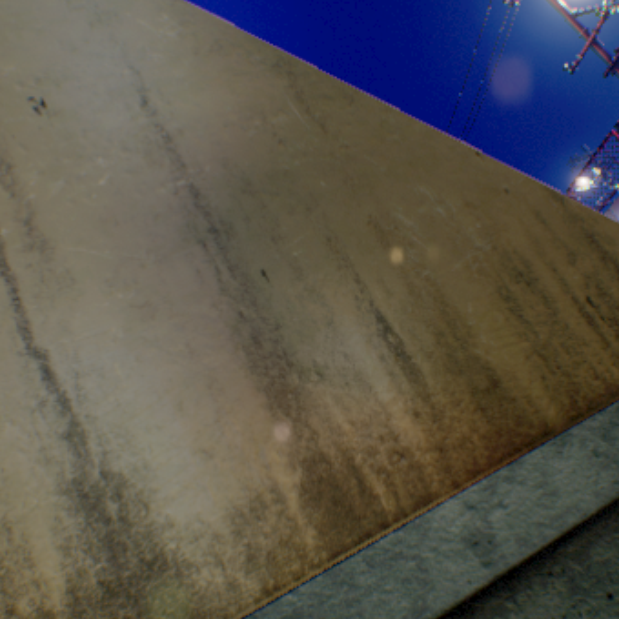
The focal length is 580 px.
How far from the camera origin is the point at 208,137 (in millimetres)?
1791

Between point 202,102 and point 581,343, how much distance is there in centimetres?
134

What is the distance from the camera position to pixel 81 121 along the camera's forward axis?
1.77 m

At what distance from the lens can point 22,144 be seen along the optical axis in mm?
1701

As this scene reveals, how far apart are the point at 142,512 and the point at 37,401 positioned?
36 centimetres

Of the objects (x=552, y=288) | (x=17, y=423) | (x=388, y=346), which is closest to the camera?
(x=17, y=423)

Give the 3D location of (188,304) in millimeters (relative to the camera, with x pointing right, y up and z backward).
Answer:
(-303, 9, -1512)

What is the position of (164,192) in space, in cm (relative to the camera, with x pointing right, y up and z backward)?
(-40, 33, -168)

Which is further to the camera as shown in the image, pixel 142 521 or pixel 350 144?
pixel 350 144

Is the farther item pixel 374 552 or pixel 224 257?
pixel 224 257

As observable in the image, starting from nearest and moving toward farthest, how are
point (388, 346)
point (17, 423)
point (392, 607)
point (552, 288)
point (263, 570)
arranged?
point (392, 607) → point (263, 570) → point (17, 423) → point (388, 346) → point (552, 288)

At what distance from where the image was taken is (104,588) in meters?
1.18

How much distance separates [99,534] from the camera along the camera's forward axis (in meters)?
1.23

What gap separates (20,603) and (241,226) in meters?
1.01

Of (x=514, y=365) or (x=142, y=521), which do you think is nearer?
(x=142, y=521)

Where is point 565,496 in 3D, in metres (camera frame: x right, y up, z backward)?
(0.58, -0.42, -1.25)

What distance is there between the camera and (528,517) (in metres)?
1.22

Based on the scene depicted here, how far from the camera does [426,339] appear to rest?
1.54 metres

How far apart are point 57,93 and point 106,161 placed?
296 mm

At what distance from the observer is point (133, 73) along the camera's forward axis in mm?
1882

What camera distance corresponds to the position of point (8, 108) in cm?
176

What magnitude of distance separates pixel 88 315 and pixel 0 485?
42 centimetres

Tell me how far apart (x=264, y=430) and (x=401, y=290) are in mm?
545
